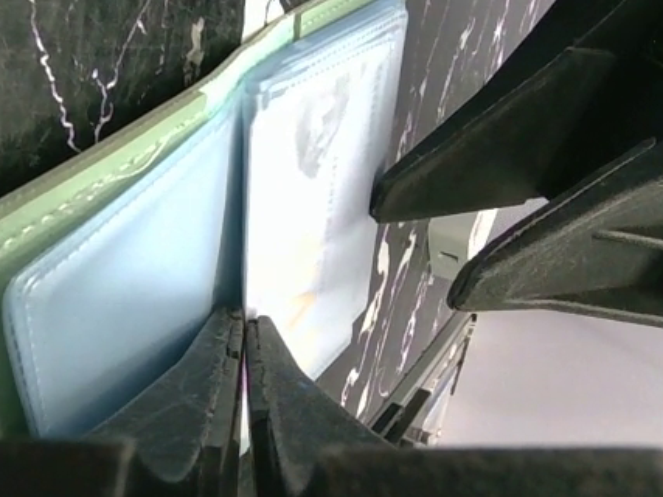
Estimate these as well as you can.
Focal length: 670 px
Relative to the pale card located at (322, 180), the light-blue leaf located at (120, 291) is on the left in the image.
Pushing the light-blue leaf located at (120, 291) to the pale card located at (322, 180) moves it, in depth from the camera, farther
Along the image's vertical axis, the light-blue leaf located at (120, 291) is displaced from the pale card located at (322, 180) in this direction: down.
